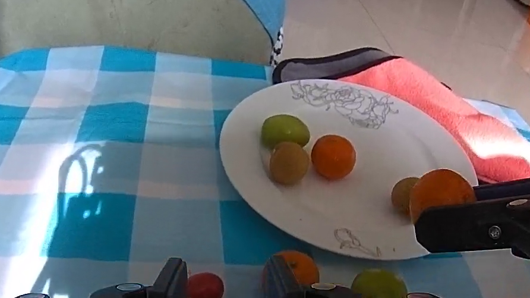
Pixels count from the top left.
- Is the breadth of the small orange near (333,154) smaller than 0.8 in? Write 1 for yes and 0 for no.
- 0
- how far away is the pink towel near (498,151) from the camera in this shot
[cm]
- Approximately 33.6 cm
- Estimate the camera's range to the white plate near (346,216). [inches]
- Approximately 11.5 in
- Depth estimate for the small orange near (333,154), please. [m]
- Approximately 0.310 m
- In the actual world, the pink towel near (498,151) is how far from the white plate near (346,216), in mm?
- Approximately 167 mm
